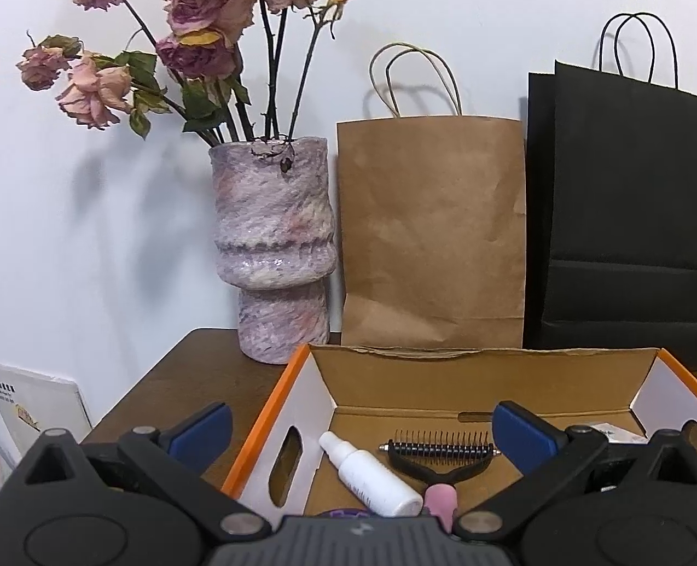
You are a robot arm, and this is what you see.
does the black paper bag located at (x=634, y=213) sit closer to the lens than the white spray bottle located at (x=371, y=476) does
no

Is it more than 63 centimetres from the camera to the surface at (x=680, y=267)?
no

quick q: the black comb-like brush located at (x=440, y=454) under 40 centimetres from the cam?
yes

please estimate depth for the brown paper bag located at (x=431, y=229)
around 41.8 centimetres

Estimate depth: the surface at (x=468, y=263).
around 41.3 centimetres

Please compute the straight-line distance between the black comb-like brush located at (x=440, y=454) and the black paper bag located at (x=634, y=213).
around 30.3 centimetres

